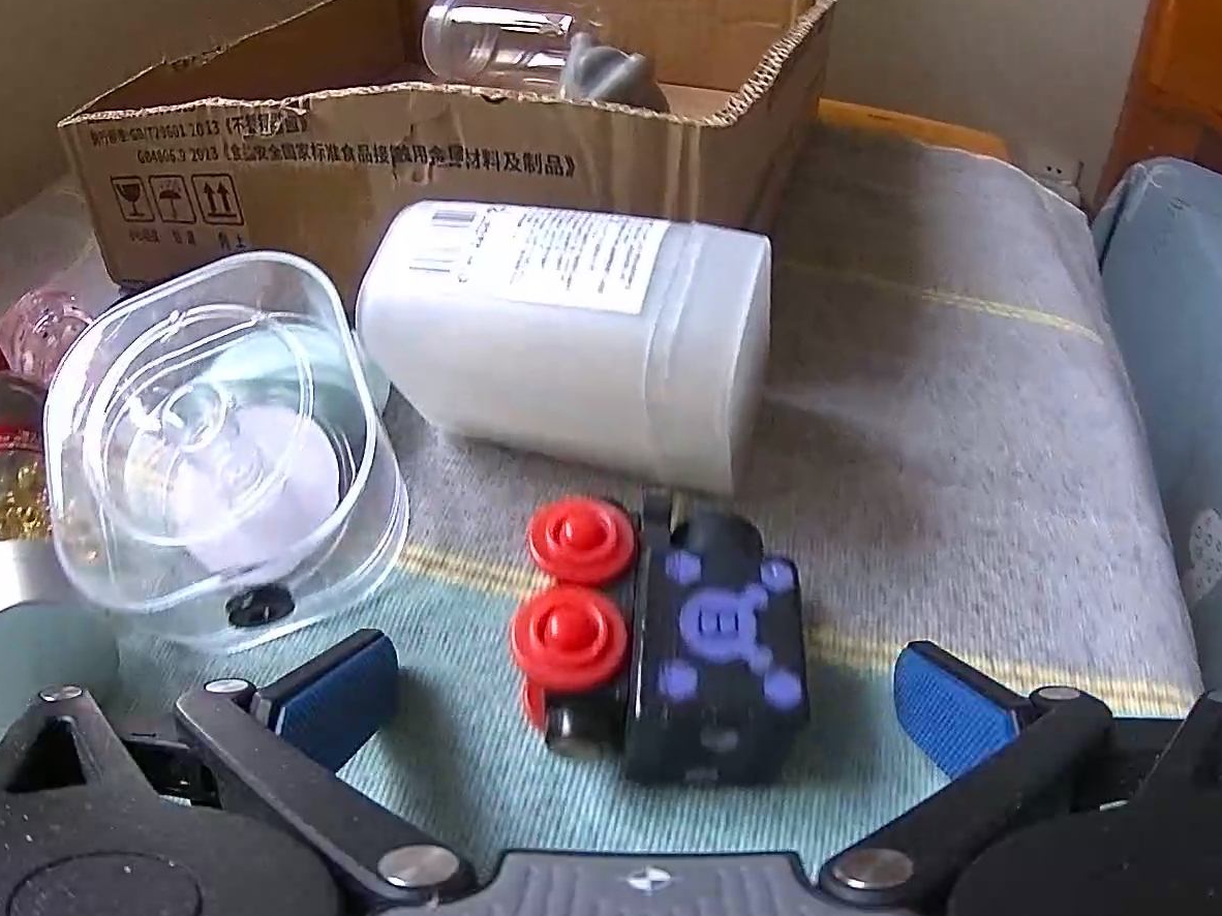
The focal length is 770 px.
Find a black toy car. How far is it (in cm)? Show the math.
Position in the image: (674, 644)
Endpoints: (510, 639), (802, 639)
Size in the image = 802 - 510 = 292 px
Physical size ≈ 4.9 cm
Distance from the camera = focal length · physical size / size in the image = 770 · 4.9 / 292 = 12.9 cm
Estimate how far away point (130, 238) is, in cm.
23.2
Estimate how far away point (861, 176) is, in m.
0.33
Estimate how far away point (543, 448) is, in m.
0.18
